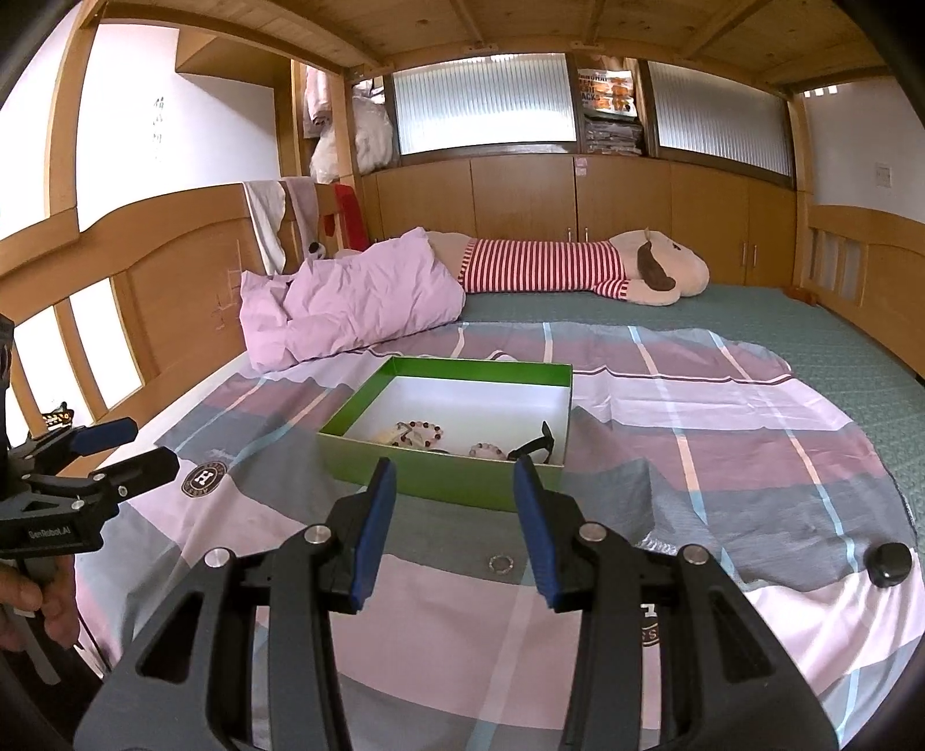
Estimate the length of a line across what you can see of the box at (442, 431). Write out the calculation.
Physical size ≈ 28.9 cm
Edges: (325, 424), (567, 439)
Size in the image = sqrt((567 - 325)^2 + (439 - 424)^2) = 242 px
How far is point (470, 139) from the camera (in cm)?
116.5
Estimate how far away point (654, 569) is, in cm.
6.5
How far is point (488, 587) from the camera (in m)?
0.27
